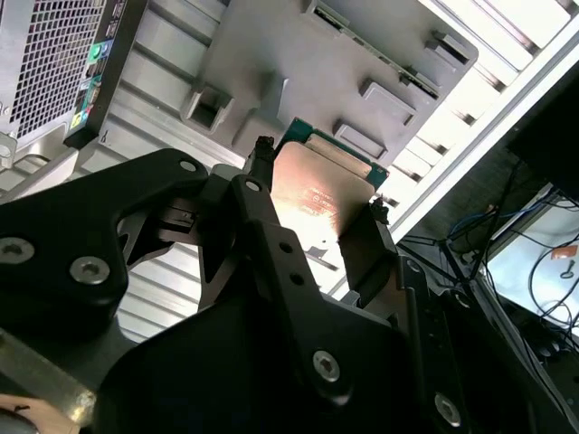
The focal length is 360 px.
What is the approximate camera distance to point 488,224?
1324 mm

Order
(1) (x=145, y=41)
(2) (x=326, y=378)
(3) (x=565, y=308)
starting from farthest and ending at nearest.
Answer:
(3) (x=565, y=308), (1) (x=145, y=41), (2) (x=326, y=378)

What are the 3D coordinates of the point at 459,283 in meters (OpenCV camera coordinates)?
(0.549, 0.218, 1.145)

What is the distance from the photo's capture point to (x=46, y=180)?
29.4 centimetres

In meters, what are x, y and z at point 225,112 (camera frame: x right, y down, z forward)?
(-0.057, -0.095, 0.332)

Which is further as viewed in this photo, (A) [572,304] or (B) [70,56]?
(A) [572,304]

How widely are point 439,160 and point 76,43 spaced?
35.6 cm

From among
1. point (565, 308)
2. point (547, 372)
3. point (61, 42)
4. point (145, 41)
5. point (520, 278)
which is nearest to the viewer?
point (61, 42)

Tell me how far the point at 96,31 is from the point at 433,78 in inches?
11.64

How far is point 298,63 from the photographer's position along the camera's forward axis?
1.105ft

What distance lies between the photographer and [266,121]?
0.746ft

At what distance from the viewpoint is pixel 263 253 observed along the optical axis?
8.0 cm

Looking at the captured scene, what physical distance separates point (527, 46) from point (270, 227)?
1.208ft

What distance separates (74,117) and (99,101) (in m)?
0.031

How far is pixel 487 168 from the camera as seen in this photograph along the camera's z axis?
1314 millimetres

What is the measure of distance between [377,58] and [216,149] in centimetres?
18.7

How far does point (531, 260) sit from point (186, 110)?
1.474m

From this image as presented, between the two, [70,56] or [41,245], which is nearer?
[41,245]

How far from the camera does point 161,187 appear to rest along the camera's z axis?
3.61 inches

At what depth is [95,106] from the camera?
34.8cm

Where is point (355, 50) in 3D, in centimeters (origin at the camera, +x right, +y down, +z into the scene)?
(6.2, -15.2, 32.9)

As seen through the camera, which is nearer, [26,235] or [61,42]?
[26,235]

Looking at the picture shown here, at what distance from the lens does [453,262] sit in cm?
125.2
